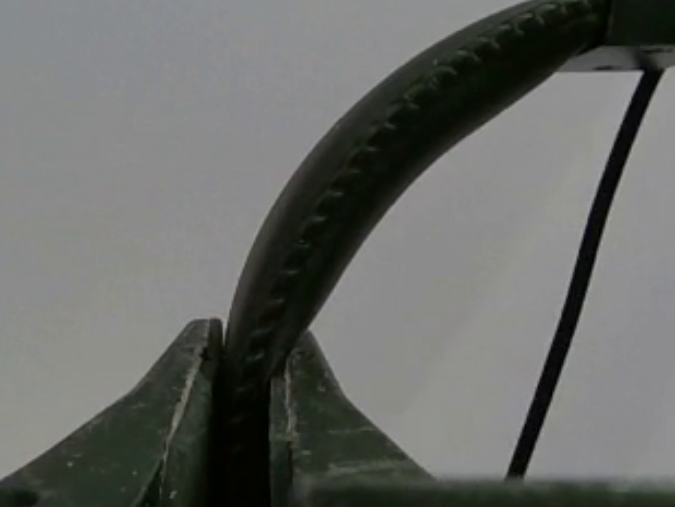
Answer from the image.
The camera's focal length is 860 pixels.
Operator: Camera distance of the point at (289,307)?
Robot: Around 11.8 centimeters.
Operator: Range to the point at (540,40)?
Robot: I'd estimate 13.3 centimeters.
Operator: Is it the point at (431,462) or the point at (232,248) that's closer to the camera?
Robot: The closer one is the point at (232,248).
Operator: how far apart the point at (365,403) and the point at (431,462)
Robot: About 9.2 centimeters.
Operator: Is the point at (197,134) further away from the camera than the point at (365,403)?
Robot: nope
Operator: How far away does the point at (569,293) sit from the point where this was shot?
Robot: The point at (569,293) sits about 82.3 centimeters away.
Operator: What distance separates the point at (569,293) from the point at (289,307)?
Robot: Close to 74.0 centimeters.
